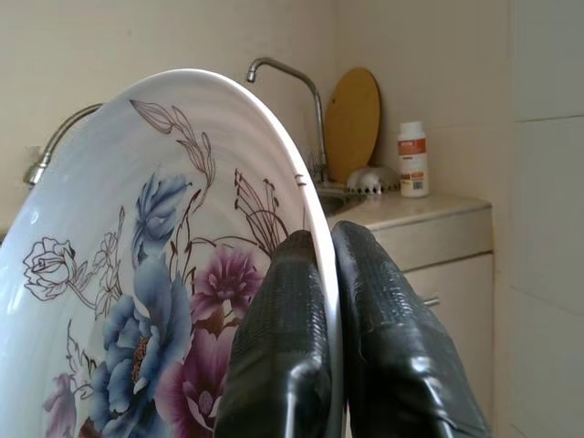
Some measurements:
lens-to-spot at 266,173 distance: 12 centimeters
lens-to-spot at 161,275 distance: 15 centimeters
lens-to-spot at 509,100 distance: 54 centimeters
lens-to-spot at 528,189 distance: 53 centimeters
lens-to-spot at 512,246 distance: 57 centimeters
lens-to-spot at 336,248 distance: 8 centimeters
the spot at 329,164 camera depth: 102 centimeters
